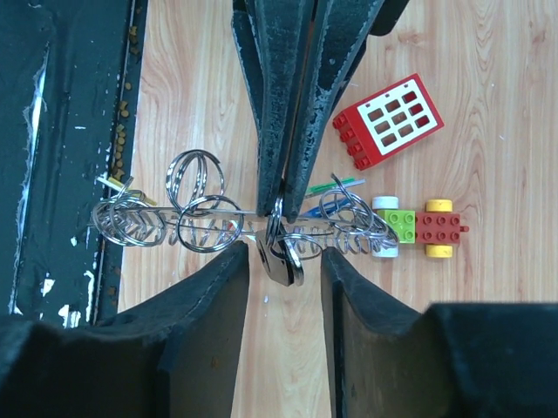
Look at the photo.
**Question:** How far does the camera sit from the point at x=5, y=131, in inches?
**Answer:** 13 inches

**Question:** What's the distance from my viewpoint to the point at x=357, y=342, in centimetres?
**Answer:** 6 centimetres

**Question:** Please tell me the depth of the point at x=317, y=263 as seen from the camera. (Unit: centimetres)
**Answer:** 39 centimetres

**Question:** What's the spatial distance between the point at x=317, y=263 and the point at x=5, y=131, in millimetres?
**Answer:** 312 millimetres

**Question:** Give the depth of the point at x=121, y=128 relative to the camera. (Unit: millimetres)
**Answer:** 363 millimetres

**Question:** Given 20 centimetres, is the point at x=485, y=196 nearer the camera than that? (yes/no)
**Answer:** no

